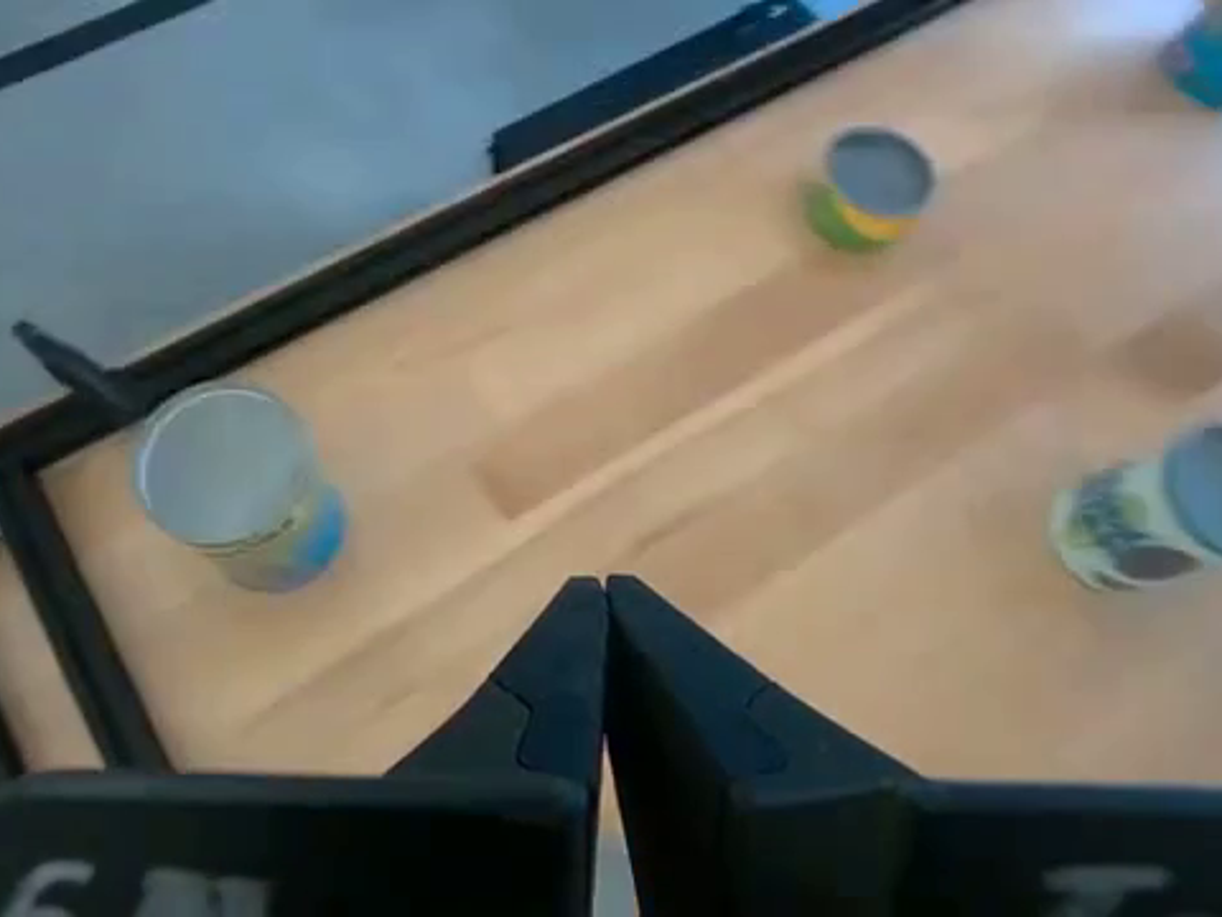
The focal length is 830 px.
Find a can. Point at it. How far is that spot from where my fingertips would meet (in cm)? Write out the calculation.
Where the fingertips would meet: pixel (595, 611), depth ≈ 11.0 cm
Can: pixel (1210, 508), depth ≈ 36.0 cm
Forward = object depth - fingertip depth = 36.0 - 11.0 = 25.0 cm
Right of the fingertips ≈ 29.5 cm
Down from the fingertips ≈ -0.1 cm
Straight-line distance = sqrt(forward^2 + right^2 + down^2) = sqrt(25.0^2 + 29.5^2 + (-0.1)^2) = 38.7 cm
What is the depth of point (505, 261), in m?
0.47
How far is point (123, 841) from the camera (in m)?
0.04
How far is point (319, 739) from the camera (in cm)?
38.2
